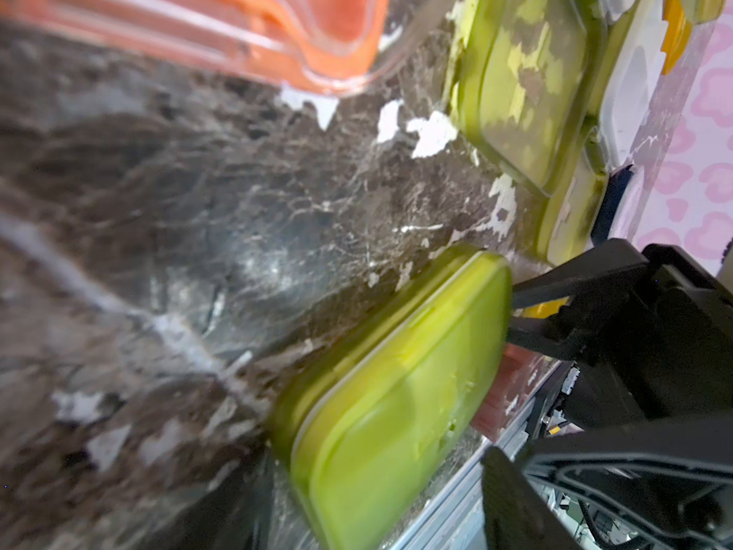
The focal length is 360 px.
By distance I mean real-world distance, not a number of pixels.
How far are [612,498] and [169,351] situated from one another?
0.15 m

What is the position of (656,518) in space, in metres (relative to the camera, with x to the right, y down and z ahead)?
(0.103, 0.080, 0.126)

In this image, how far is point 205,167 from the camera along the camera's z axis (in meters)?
0.06

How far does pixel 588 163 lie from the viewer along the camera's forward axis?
0.726 feet

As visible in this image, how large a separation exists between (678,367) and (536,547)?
124 mm

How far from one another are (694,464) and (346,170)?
0.13 m

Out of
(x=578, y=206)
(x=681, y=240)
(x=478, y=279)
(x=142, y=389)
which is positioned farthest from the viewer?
(x=681, y=240)

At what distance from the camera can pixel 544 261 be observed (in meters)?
0.22

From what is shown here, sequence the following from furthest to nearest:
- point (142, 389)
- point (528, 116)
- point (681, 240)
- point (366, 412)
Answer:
point (681, 240) > point (528, 116) > point (366, 412) > point (142, 389)

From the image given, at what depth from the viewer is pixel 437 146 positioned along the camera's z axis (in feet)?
0.35

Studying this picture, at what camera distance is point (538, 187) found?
174mm

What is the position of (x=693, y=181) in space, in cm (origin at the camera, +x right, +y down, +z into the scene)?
(55.4, -14.8, 58.4)

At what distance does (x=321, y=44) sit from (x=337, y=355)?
0.235 ft

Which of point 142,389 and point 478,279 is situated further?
point 478,279

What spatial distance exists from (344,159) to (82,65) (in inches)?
1.89

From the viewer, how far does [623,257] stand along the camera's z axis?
0.16 meters

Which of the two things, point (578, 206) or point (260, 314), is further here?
point (578, 206)

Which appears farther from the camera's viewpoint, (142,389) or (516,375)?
(516,375)

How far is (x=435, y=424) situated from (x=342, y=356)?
4.7cm

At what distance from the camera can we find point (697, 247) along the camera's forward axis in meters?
0.60

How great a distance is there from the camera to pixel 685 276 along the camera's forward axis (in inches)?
6.23

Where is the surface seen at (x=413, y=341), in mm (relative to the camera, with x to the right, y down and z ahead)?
(13, 18, 102)

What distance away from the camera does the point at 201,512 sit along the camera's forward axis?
8.9 cm
